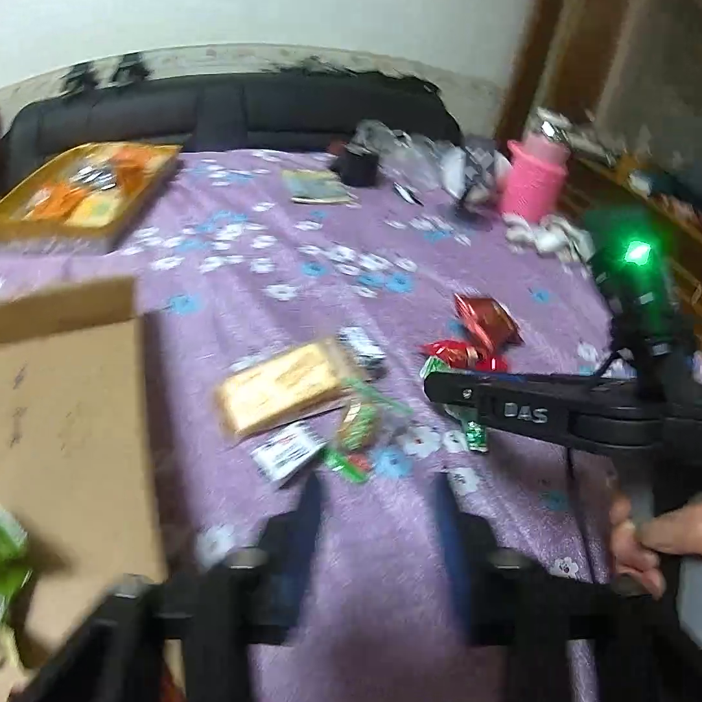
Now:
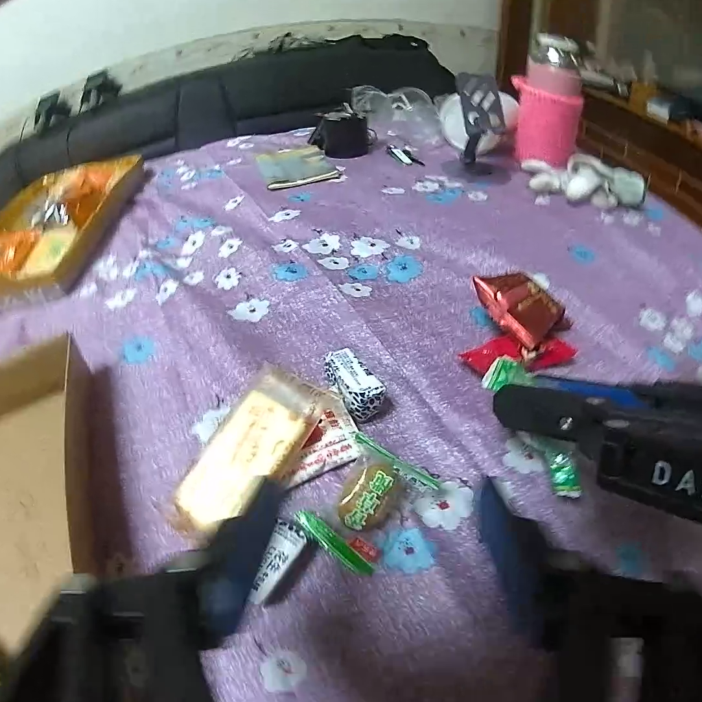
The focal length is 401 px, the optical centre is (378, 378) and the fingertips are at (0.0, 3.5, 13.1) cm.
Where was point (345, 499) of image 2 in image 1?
[344, 428]
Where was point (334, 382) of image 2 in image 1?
[347, 348]
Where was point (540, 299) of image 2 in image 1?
[501, 316]
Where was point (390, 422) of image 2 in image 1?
[383, 383]
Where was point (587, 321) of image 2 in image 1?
[535, 342]
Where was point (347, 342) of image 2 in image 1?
[355, 326]
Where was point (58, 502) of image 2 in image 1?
[120, 405]
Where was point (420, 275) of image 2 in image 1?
[413, 290]
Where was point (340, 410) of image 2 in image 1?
[351, 367]
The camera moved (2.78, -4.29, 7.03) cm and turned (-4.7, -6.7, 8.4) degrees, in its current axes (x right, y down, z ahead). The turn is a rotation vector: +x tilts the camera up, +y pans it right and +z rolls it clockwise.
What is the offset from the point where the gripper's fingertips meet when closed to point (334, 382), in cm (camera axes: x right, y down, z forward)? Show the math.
In image 1: (347, 348)
Lens distortion: small
With the camera's turn undone = (347, 348) rotated by (4.7, 6.7, -8.4) degrees = (387, 316)
Parallax in y = 316 - 382 = -66 px
Pixels from centre = 316 - 378 = -62 px
Depth = (focal length · move down - pixels from centre · move ahead) / parallax = (401 · (-4.29) - (-62) · 7.03) / (-66) = (-1720.29 - (-435.86)) / (-66) = -1284.43 / (-66) = 19.5 cm
Right of the camera = (x - centre x) · depth / focal length = (334 - 378) · 19.5 / 401 = -2.1 cm
Down from the camera = (y - centre y) · depth / focal length = (382 - 378) · 19.5 / 401 = 0.2 cm
From the fingertips = (right, down, depth) - fingertips = (-2.1, 0.2, 19.5) - (0.0, 3.5, 13.1) = (-2.1, -3.3, 6.4) cm
Between the fingers? no
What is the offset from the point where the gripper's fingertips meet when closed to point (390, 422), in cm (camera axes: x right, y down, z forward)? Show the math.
In image 1: (383, 383)
Lens distortion: small
With the camera's turn undone = (383, 383) rotated by (4.7, 6.7, -8.4) degrees = (428, 346)
Parallax in y = 346 - 422 = -76 px
Pixels from centre = 346 - 378 = -32 px
Depth = (focal length · move down - pixels from centre · move ahead) / parallax = (401 · (-4.29) - (-32) · 7.03) / (-76) = (-1720.29 - (-224.96)) / (-76) = -1495.33 / (-76) = 19.7 cm
Right of the camera = (x - centre x) · depth / focal length = (390 - 378) · 19.7 / 401 = 0.6 cm
Down from the camera = (y - centre y) · depth / focal length = (422 - 378) · 19.7 / 401 = 2.2 cm
From the fingertips = (right, down, depth) - fingertips = (0.6, 2.2, 19.7) - (0.0, 3.5, 13.1) = (0.6, -1.3, 6.6) cm
Between the fingers? no
